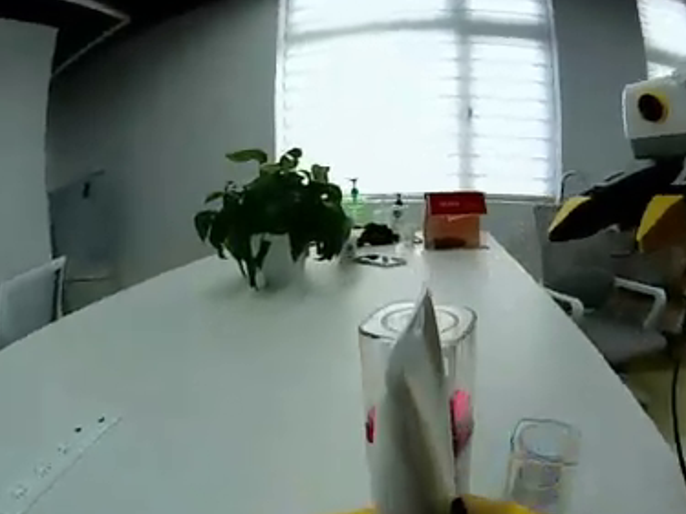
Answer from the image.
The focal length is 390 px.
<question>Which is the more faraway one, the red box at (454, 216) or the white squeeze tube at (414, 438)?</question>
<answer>The red box</answer>
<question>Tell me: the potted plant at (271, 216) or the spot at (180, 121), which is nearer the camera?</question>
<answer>The potted plant at (271, 216)</answer>
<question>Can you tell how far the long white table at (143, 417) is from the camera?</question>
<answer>Approx. 0.37 m</answer>
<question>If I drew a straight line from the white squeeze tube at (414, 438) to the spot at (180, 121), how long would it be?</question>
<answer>Approx. 2.97 m</answer>
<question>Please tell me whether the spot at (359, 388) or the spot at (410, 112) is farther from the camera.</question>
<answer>The spot at (410, 112)</answer>
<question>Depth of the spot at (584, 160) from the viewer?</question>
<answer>Approx. 2.02 m</answer>
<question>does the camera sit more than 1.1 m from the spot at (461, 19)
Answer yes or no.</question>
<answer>Yes</answer>
